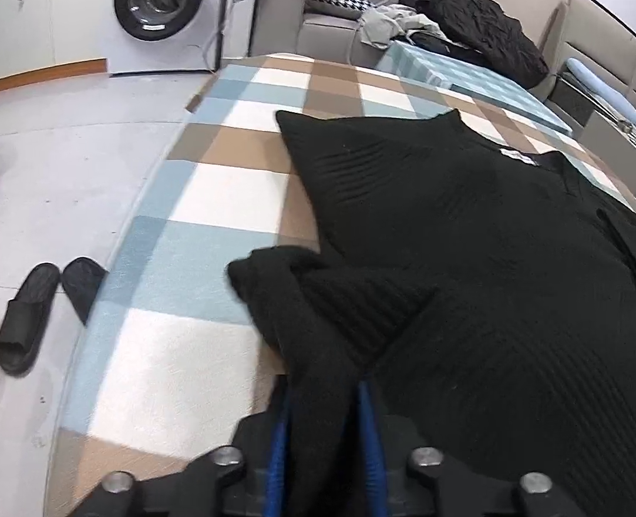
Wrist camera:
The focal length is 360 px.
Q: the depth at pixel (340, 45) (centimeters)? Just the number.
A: 152.3
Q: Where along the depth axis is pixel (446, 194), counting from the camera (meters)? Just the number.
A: 0.237
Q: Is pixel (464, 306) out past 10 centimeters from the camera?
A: Yes
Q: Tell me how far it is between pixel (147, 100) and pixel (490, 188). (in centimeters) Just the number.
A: 173.5
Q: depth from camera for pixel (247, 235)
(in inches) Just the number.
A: 8.0
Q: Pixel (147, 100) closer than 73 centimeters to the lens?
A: No
